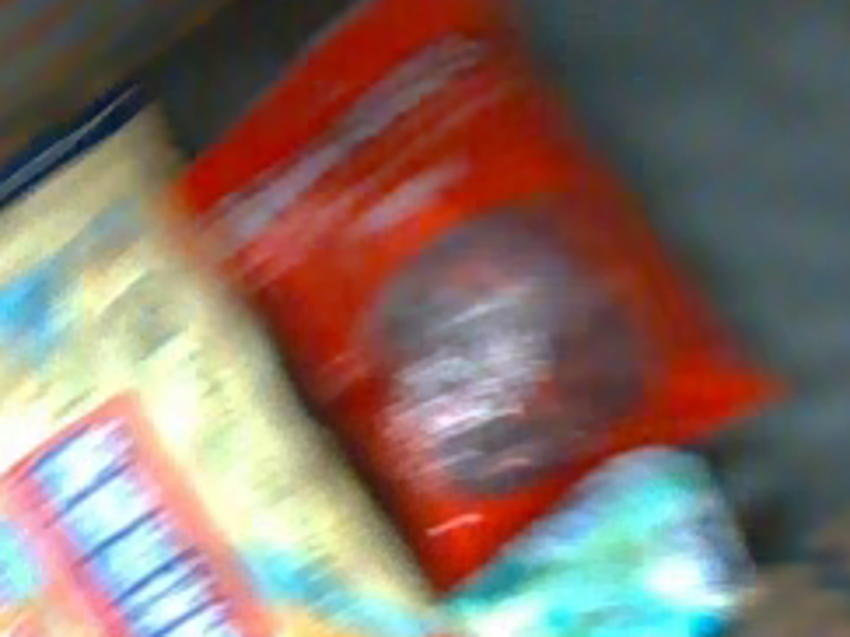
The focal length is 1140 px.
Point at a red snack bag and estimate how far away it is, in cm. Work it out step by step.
Pixel: (501, 337)
Opposite edges: (315, 46), (590, 464)
Span in pixels = √((590 - 315)² + (464 - 46)²) = 500 px
True span ≈ 14.5 cm
Distance = focal length × true span / span in pixels = 1140 × 14.5 / 500 = 33.1 cm
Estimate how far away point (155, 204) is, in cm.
33.5
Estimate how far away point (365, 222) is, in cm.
32.6
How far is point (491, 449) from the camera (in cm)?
32.6
